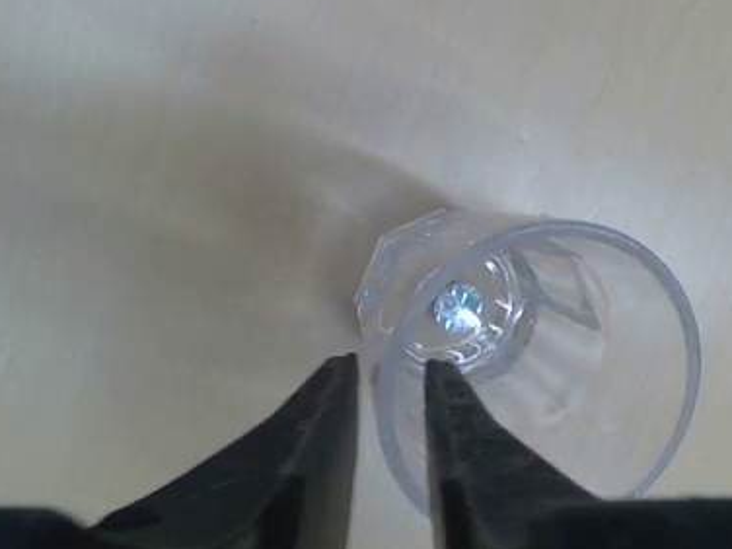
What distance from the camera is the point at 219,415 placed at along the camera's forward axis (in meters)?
0.201

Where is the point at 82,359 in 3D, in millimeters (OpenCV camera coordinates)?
(-69, 21, 191)

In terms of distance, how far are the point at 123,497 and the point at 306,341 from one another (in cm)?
6.2

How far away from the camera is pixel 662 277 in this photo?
21.5 cm

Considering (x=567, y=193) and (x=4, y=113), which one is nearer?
(x=4, y=113)

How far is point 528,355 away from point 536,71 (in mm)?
75

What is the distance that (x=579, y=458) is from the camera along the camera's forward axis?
21.7 centimetres

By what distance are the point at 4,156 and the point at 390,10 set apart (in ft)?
0.315

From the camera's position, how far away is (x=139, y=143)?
18.3 cm

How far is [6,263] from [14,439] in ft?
0.144

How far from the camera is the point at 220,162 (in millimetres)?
188

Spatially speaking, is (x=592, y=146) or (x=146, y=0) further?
(x=592, y=146)

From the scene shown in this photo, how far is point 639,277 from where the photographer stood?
21.3 centimetres

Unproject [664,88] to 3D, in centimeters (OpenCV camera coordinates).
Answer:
(8.3, -5.1, 20.6)

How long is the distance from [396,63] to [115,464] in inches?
4.89

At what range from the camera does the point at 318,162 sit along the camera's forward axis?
0.192 m

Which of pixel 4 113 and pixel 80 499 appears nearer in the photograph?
pixel 4 113

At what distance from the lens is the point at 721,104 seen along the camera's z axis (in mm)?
210

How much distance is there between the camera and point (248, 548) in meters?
0.061

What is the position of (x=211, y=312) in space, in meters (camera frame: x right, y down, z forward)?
(-0.039, 0.010, 0.195)

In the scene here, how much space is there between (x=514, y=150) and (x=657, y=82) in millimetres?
45
